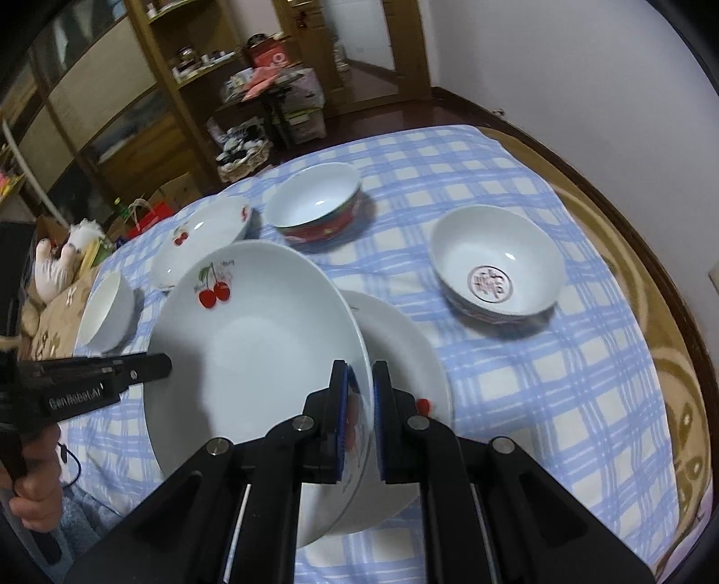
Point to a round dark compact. Can't see any round dark compact.
How far is the carried plate at <255, 341> to pixel <392, 76>? 2.173 m.
